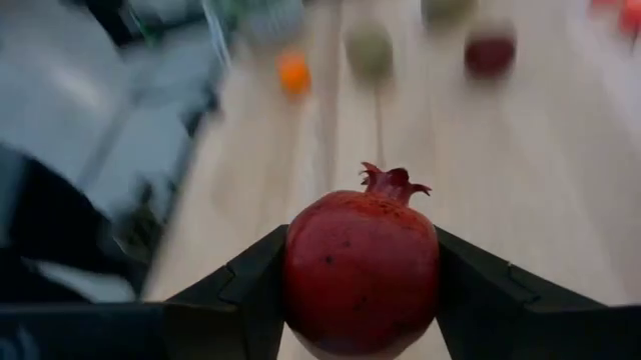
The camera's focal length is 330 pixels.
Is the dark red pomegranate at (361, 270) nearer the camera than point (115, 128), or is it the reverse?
the dark red pomegranate at (361, 270)
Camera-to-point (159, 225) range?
33.4 cm
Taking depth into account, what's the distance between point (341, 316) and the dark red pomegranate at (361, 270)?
1.2 cm
